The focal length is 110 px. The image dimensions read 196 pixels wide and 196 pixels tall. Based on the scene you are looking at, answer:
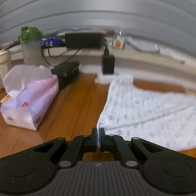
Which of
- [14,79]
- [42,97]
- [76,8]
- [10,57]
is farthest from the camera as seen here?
[76,8]

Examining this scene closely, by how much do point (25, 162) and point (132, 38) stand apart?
515mm

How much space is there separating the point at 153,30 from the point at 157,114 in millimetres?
398

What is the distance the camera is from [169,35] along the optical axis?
0.38 meters

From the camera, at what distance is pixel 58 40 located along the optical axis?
1.296 ft

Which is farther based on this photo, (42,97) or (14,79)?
(42,97)

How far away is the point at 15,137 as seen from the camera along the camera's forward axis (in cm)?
17.6

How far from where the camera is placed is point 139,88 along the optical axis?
0.37m

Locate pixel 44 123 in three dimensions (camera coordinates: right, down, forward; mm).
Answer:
(-115, 53, 220)

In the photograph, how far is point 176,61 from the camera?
1.143 feet

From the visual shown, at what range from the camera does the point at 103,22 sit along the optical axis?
1.338 feet

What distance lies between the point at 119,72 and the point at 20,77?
0.32 metres

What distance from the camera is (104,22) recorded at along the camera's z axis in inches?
16.01

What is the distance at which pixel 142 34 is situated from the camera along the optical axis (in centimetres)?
41.1

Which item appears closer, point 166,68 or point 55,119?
point 55,119

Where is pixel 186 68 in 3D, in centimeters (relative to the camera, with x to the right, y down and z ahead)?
(36.5, -12.6, 34.9)

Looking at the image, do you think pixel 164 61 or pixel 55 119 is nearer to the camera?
pixel 55 119

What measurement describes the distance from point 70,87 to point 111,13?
14.22 inches

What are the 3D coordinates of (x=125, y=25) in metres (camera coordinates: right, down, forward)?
(0.116, -0.314, 0.403)

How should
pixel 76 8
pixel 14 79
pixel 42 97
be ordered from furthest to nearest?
pixel 76 8
pixel 42 97
pixel 14 79

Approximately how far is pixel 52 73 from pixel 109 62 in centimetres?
18.3

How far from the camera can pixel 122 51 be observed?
0.36 meters

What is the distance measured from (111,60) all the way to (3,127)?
364 mm
